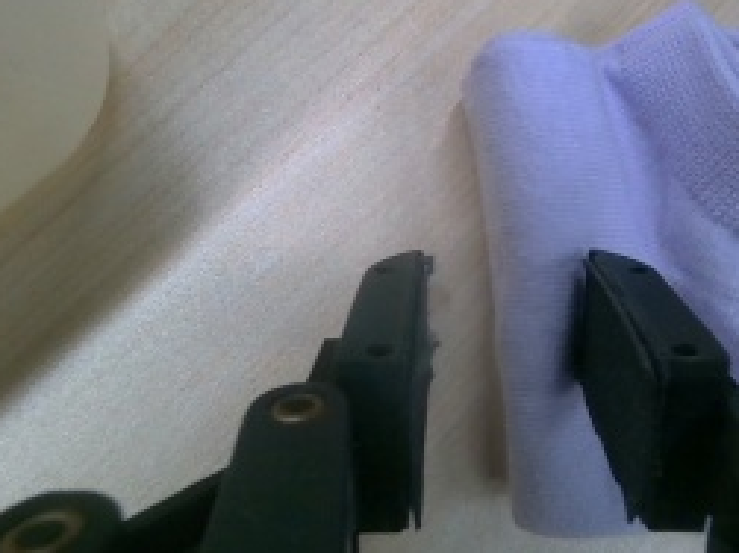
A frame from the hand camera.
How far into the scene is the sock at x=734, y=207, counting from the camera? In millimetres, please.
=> 111 mm.
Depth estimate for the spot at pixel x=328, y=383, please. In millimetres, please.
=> 78 mm.
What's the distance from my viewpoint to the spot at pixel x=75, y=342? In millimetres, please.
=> 114 mm.
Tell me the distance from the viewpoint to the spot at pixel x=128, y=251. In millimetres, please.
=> 118 mm.
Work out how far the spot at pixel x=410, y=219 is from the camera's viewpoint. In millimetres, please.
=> 126 mm.
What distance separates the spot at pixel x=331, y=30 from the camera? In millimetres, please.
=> 130 mm.
